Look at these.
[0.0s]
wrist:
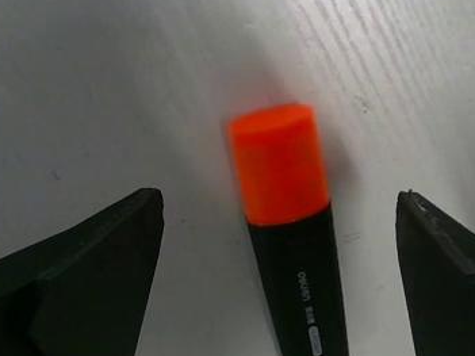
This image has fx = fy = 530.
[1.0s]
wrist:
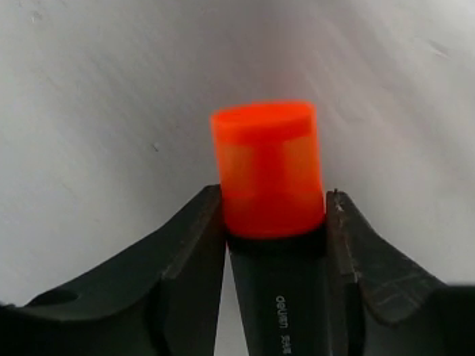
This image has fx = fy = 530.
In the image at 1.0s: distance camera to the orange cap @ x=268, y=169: 5.1 inches
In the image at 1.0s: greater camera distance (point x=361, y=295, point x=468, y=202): Point x=468, y=202
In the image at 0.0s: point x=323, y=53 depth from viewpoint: 6.2 inches
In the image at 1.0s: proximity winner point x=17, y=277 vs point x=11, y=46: Point x=11, y=46
